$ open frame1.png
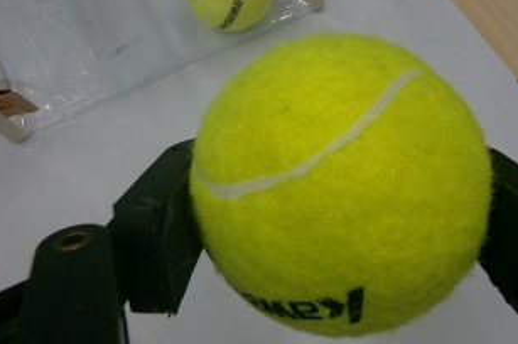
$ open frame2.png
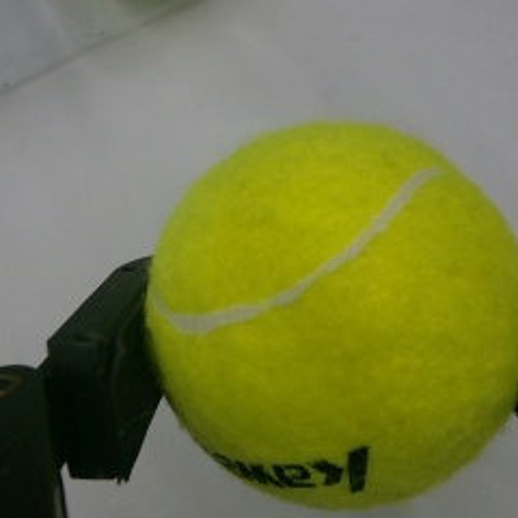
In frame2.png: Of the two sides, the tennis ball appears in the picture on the right.
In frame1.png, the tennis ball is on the right.
